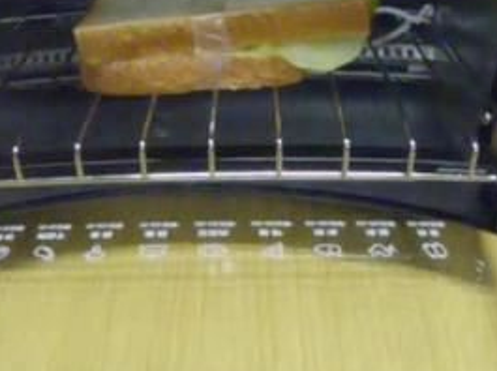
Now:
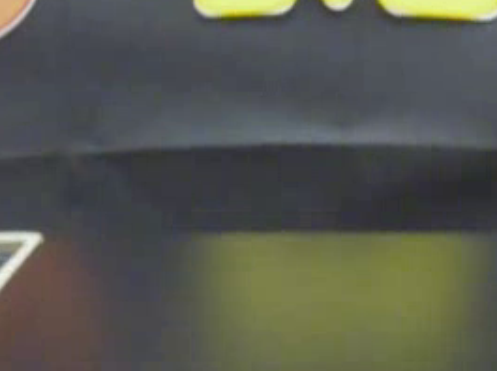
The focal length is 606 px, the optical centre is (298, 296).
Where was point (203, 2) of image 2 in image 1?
out of view
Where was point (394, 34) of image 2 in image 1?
out of view
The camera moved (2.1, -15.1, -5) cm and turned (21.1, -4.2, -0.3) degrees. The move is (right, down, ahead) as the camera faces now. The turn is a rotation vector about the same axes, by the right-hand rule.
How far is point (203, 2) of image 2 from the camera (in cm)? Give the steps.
Same point in image 1: out of view, so can't triangulate
Depth by eye ≈ 59.3 cm
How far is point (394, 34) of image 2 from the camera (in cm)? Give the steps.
Same point in image 1: out of view, so can't triangulate
Depth by eye ≈ 61.6 cm
